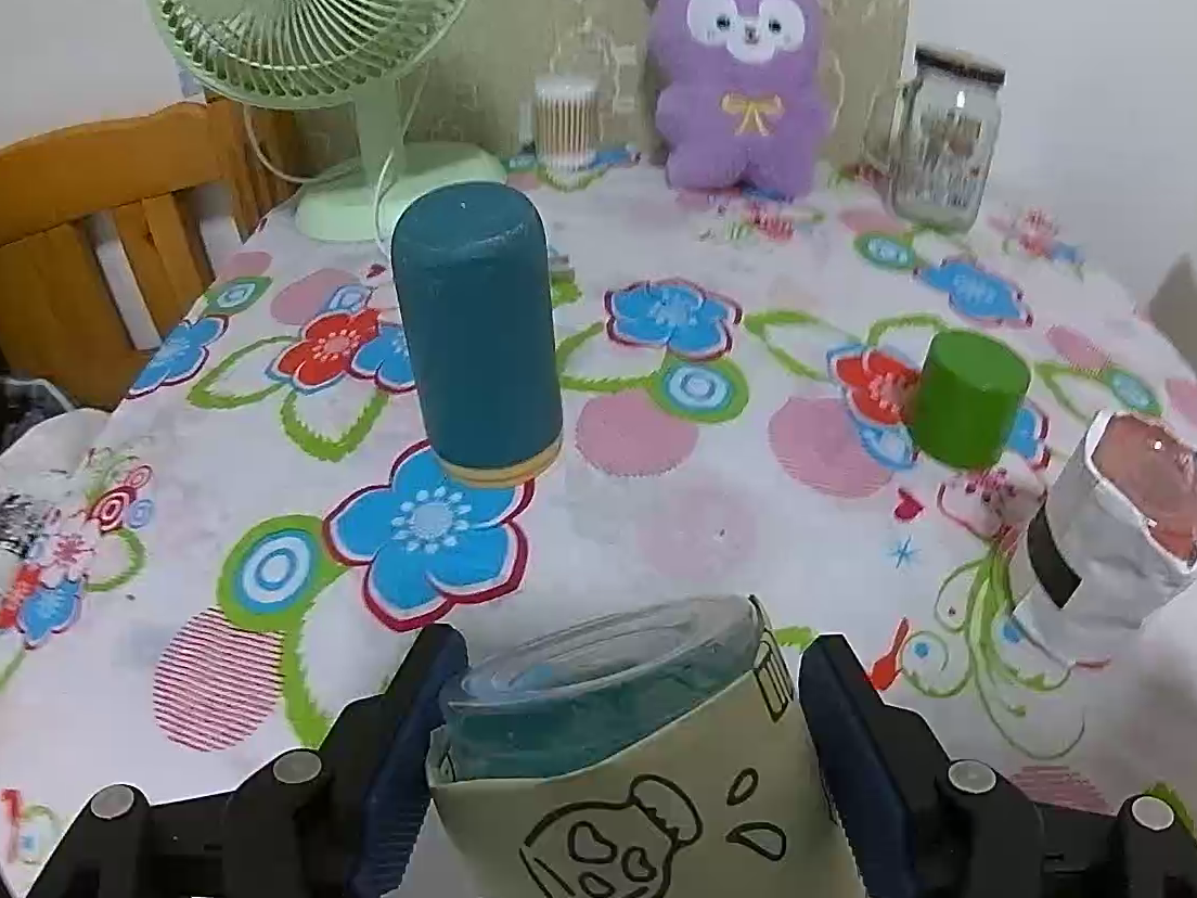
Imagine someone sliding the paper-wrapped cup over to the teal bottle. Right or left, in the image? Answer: left
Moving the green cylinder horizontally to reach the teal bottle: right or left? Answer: left
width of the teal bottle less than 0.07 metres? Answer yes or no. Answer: yes
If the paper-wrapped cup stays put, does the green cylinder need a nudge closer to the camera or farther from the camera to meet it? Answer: closer
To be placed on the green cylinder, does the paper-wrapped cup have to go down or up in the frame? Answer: up
